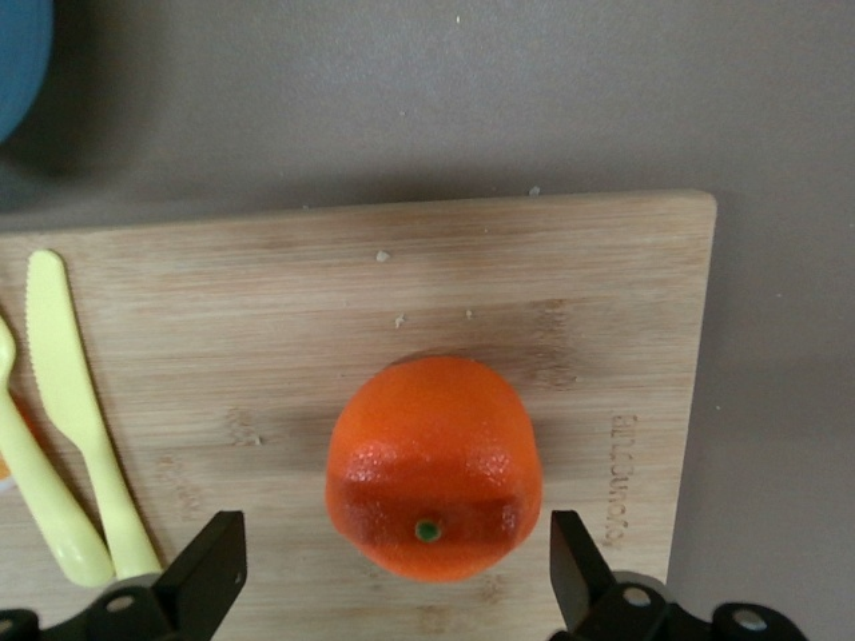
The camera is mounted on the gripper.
Q: What's the distance between the gripper's fingertips and the yellow-green knife?
A: ~5.5 inches.
Q: which one closer to gripper, the cutting board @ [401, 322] or the orange?
A: The orange.
